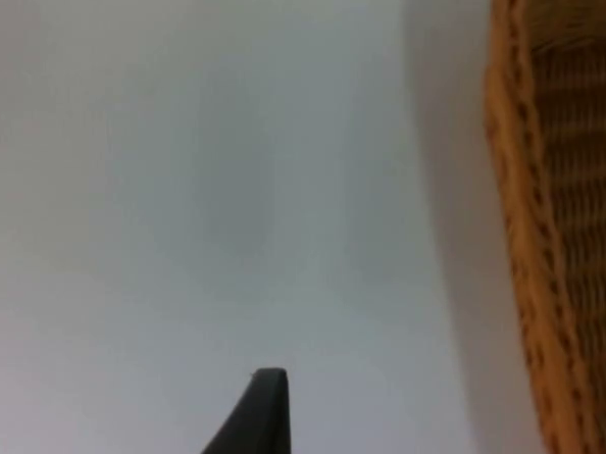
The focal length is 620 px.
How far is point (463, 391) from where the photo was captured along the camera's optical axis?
0.325m

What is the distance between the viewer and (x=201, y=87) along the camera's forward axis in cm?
30.5

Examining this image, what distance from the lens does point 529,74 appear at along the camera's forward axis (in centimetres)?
28.3

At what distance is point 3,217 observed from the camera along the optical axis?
0.280 meters

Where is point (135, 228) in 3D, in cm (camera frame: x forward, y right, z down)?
(29.2, -7.8, 0.1)

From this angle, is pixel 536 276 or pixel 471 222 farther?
pixel 471 222

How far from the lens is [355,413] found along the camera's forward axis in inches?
12.24

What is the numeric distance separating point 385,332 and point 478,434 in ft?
0.243

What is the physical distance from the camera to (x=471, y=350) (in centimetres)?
32.8

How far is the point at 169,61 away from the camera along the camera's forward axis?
30.3 cm

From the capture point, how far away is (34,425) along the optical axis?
0.276 meters

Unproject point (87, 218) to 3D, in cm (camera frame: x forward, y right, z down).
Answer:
(28.8, -9.9, -0.4)

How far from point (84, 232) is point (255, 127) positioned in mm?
95

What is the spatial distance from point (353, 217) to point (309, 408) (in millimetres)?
97

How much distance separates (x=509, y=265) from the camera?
33.5 cm

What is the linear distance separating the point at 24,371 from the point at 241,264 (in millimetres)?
106

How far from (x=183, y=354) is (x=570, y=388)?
0.565ft

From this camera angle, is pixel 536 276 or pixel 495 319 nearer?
pixel 536 276

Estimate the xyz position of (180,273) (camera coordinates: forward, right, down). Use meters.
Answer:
(0.295, -0.058, 0.022)
